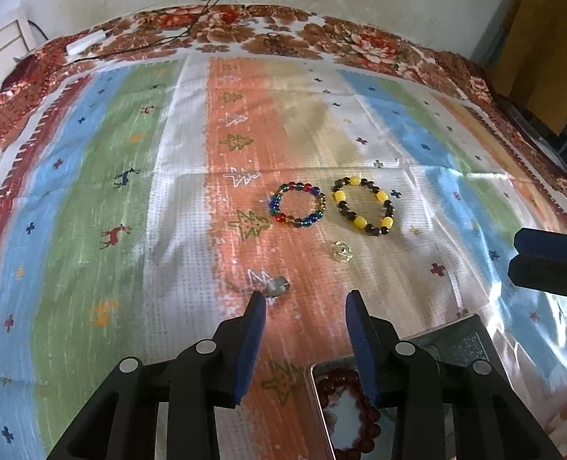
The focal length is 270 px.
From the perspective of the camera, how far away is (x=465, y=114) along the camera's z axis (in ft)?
2.18

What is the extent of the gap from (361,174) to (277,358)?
0.828ft

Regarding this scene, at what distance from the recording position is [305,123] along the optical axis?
39.2cm

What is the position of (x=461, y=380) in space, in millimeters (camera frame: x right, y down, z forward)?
(54, 47, 58)

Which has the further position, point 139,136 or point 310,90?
point 310,90

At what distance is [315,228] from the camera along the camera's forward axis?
276 mm

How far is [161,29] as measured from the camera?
0.58m

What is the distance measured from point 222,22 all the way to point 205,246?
2.666 feet

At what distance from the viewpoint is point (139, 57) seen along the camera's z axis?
1.609ft

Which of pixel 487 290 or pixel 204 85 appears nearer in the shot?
pixel 487 290

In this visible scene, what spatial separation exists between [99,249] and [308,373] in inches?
8.66

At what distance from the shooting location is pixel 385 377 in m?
0.07

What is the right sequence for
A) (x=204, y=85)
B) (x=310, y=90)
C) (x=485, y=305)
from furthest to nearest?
(x=310, y=90), (x=204, y=85), (x=485, y=305)

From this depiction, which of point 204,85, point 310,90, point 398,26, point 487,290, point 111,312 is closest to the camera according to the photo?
point 111,312

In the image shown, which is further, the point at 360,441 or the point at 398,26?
the point at 398,26

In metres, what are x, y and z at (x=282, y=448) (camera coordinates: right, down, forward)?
(-0.005, 0.158, 0.144)

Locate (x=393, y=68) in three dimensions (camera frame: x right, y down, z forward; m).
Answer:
(0.363, -0.556, 0.721)

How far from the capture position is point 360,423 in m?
0.16

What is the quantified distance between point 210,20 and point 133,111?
56.0 cm

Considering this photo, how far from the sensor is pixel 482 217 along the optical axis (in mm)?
345

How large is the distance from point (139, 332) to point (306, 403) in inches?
5.57

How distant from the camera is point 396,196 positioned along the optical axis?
12.75 inches

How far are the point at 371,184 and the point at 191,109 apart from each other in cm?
29.7
